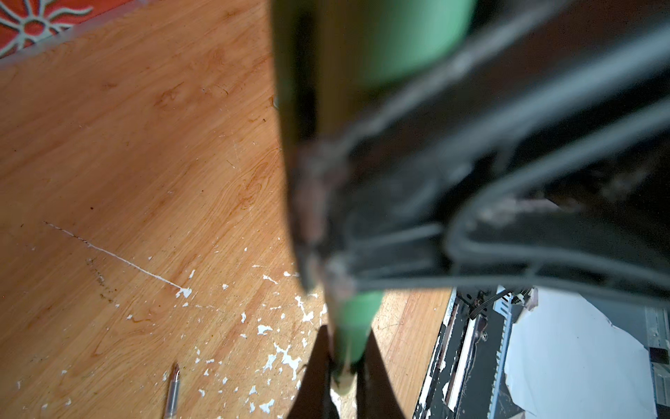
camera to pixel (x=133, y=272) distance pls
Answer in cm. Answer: Depth: 28.5 cm.
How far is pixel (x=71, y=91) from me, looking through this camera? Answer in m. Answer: It's about 0.328 m away.
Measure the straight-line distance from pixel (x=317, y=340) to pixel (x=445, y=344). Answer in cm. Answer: I'd say 38.9 cm.
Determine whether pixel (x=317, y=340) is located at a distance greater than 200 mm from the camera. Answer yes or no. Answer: No
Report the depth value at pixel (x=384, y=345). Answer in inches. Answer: 13.8 in, roughly.
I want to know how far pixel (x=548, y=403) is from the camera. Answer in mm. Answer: That's 403 mm.
